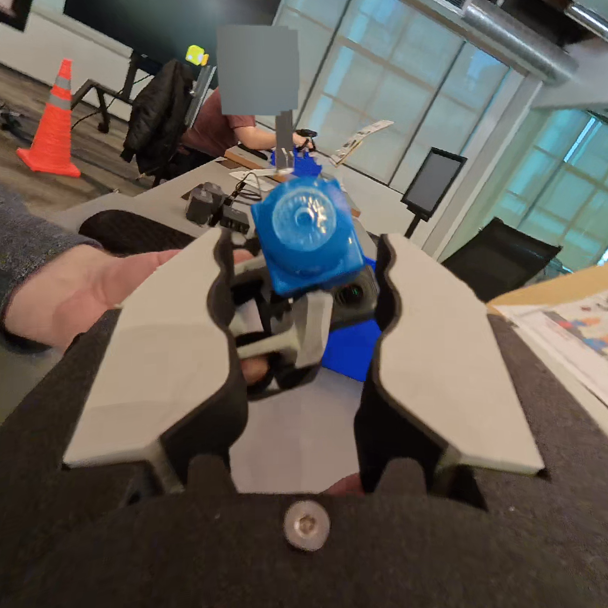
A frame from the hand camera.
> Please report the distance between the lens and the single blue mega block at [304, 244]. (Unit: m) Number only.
0.100
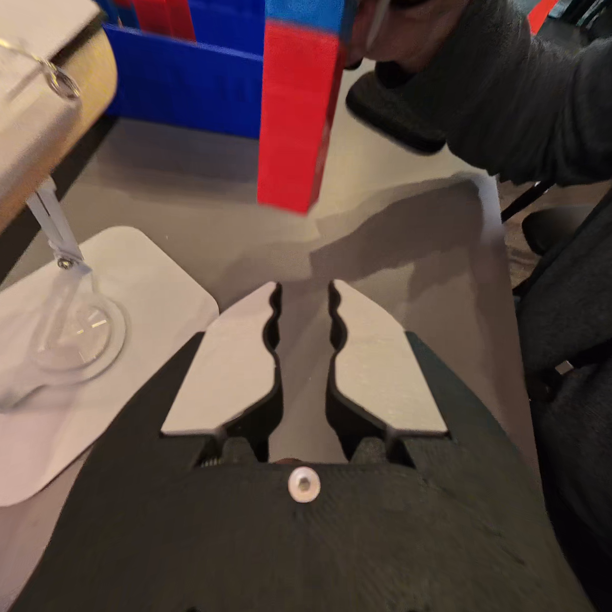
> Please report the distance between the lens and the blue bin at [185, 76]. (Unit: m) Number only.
0.292
